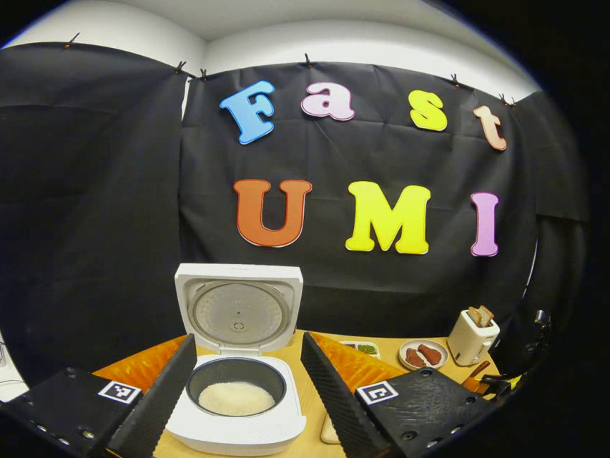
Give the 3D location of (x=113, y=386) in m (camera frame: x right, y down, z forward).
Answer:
(-0.073, 0.074, 0.044)

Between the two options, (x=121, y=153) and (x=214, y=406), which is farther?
(x=121, y=153)

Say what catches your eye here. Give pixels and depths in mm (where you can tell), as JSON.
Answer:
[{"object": "rice cooker", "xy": [237, 378], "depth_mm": 386}, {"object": "toaster", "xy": [470, 335]}]

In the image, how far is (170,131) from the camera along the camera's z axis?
2.604 ft

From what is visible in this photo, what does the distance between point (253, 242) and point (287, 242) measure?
134 mm

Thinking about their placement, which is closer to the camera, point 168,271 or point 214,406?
point 214,406

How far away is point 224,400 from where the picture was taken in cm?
31.6

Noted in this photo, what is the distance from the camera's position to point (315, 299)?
830 mm

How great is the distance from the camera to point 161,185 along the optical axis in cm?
78.4

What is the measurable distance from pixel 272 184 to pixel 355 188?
1.048 feet

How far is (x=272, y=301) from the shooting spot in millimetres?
378

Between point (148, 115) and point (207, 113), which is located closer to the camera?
point (148, 115)

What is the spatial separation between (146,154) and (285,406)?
1.013 meters

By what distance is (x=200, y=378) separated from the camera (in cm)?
31.9

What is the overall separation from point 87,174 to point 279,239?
0.777m

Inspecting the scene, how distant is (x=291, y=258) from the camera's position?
851mm

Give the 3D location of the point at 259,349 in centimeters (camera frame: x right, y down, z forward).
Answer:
(-8.4, 28.6, 40.7)

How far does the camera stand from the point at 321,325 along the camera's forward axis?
0.831m
